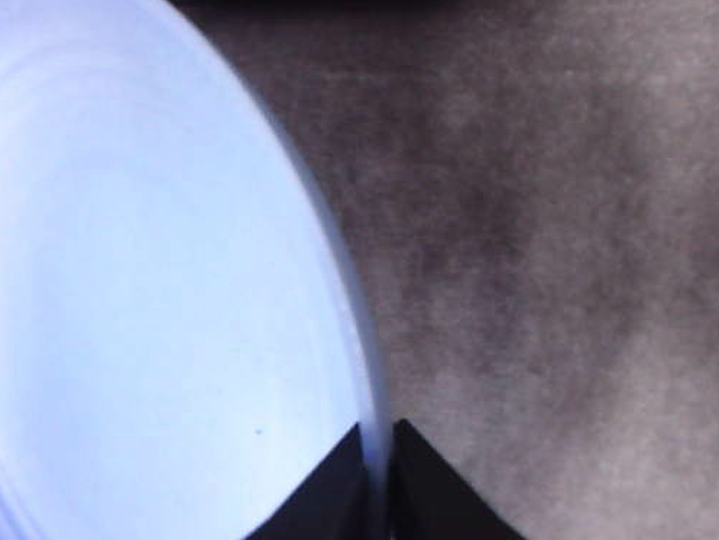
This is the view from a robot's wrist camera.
please estimate depth for the spot at pixel 680,84
Round it. Answer: 0.15 m
I want to know how far the spot at pixel 502,319 is from the spot at pixel 680,84. Round it. Answer: 0.07 m
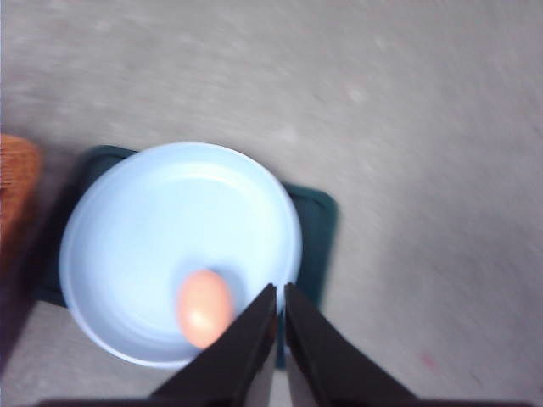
please estimate depth for the spot at pixel 62,158
Round it. Answer: 0.41 m
I want to know how far the spot at pixel 146,393 is from the spot at pixel 501,334. Round it. Answer: 0.29 m
